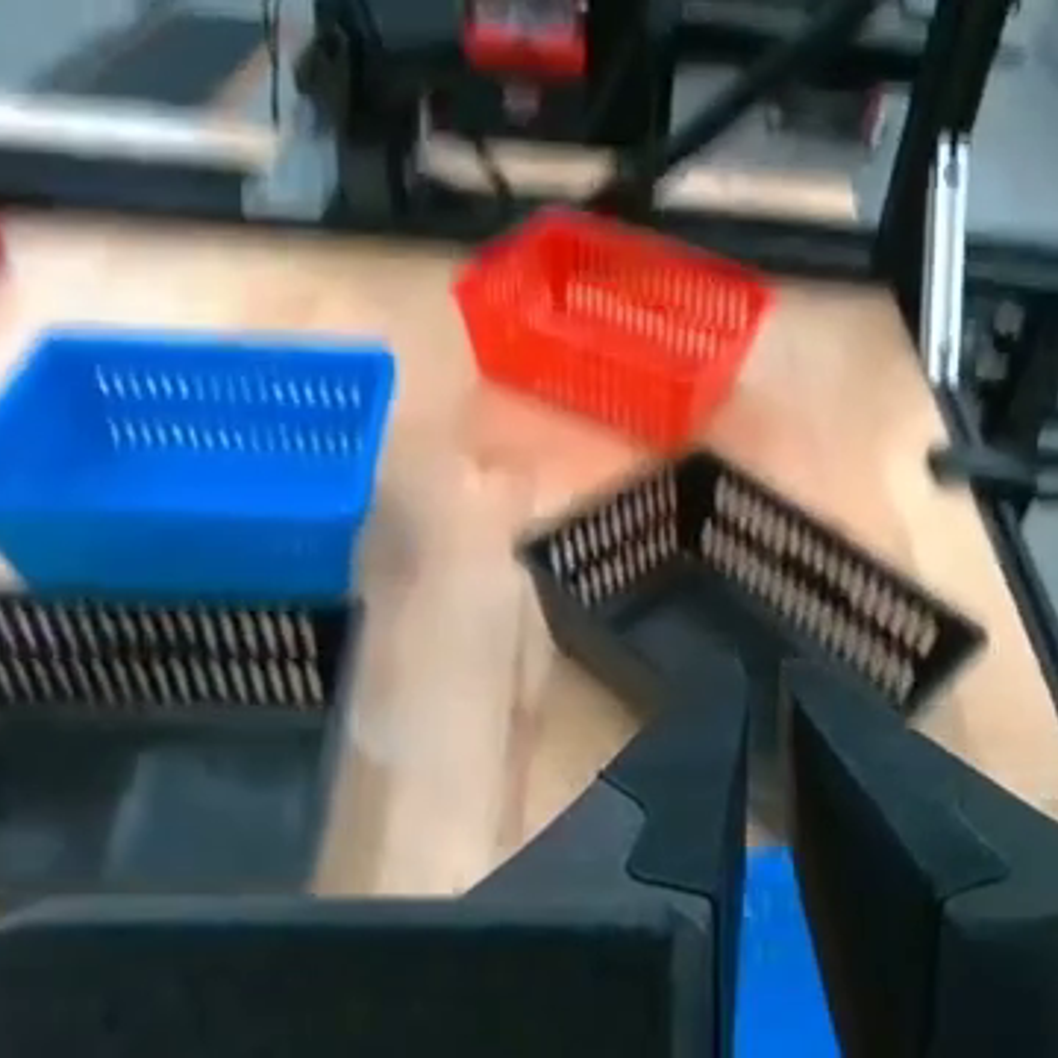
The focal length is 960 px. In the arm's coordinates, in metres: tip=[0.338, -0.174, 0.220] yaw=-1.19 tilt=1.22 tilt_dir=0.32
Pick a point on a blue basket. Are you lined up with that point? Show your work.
Blue basket: at (166, 465)
Going straight down, the gripper lands: below the picture
Error right in the picture ≈ -0.220 m
Error up in the picture ≈ 0.290 m
Picture right, in the arm's axes = (cos(yaw), sin(yaw)) = (cos(-1.19), sin(-1.19)) = (0.372, -0.928)
Picture up, in the arm's axes = (-sin(yaw), cos(yaw)) = (0.928, 0.372)
Move = error right * picture right + error up * picture up = -0.220 * (0.372, -0.928) + 0.290 * (0.928, 0.372) = (0.187, 0.312) m
New position = tip + move = (0.338, -0.174) + (0.187, 0.312) = (0.525, 0.138) m
Distance to move = sqrt(0.187^2 + 0.312^2) = 0.364 m
Lined up (within 0.02 m)? 0.364 >= 0.02, so no
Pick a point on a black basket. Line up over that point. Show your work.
Black basket: at (60, 745)
Going straight down, the gripper lands: below the picture
Error right in the picture ≈ -0.201 m
Error up in the picture ≈ 0.140 m
Picture right, in the arm's axes = (cos(yaw), sin(yaw)) = (cos(-1.19), sin(-1.19)) = (0.372, -0.928)
Picture up, in the arm's axes = (-sin(yaw), cos(yaw)) = (0.928, 0.372)
Move = error right * picture right + error up * picture up = -0.201 * (0.372, -0.928) + 0.140 * (0.928, 0.372) = (0.055, 0.239) m
New position = tip + move = (0.338, -0.174) + (0.055, 0.239) = (0.393, 0.065) m
Distance to move = sqrt(0.055^2 + 0.239^2) = 0.245 m
Lined up to begin with (within 0.02 m)? 0.245 >= 0.02, so no
